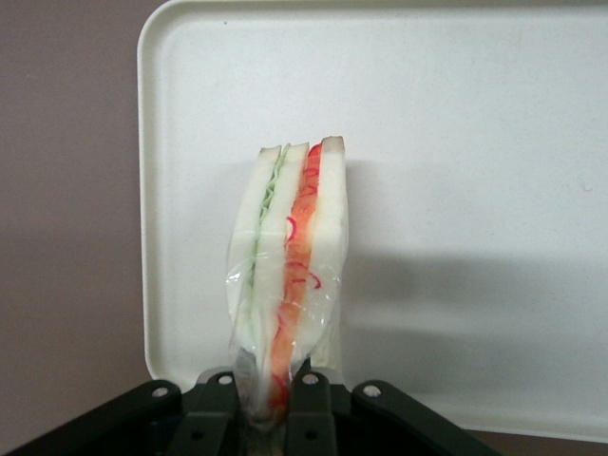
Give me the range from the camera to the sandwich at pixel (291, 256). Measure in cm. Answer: 15.3
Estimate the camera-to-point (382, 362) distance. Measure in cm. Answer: 24.8
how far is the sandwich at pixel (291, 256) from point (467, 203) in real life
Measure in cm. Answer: 13.5
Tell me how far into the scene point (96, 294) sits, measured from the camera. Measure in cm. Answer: 27.0
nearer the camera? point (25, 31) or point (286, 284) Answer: point (286, 284)
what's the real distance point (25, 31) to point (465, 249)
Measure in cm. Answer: 32.8
